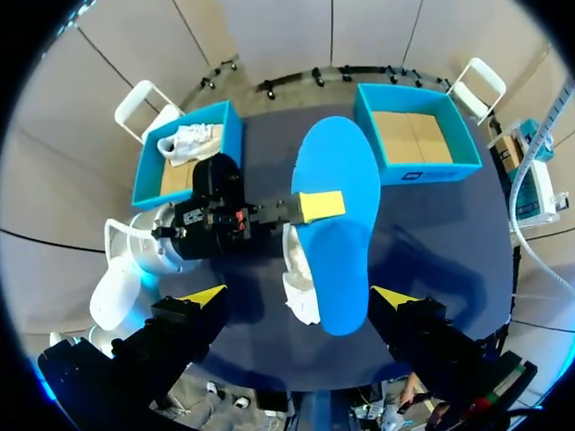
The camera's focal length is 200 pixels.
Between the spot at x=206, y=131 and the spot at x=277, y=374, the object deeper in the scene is the spot at x=206, y=131.
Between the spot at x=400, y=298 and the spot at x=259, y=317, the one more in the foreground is the spot at x=400, y=298.
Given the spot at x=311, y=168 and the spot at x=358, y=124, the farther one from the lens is the spot at x=358, y=124.
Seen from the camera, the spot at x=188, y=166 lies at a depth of 65.6 cm.
